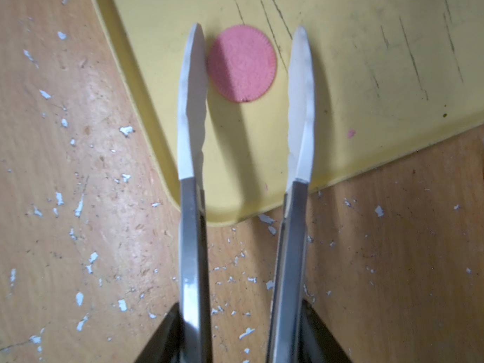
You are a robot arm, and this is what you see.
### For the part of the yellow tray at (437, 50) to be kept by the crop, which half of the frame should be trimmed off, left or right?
left

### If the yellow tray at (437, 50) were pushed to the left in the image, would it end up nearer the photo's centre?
yes

